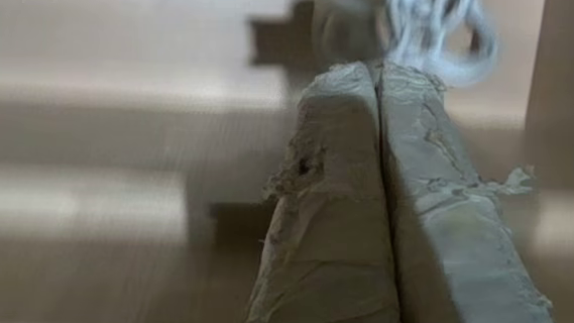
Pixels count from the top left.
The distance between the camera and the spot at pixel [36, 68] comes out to 0.318 m.
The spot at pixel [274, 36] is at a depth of 0.323 m.
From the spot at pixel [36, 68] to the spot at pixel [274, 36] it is 0.117 m.
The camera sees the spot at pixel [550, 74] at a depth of 0.311 m.
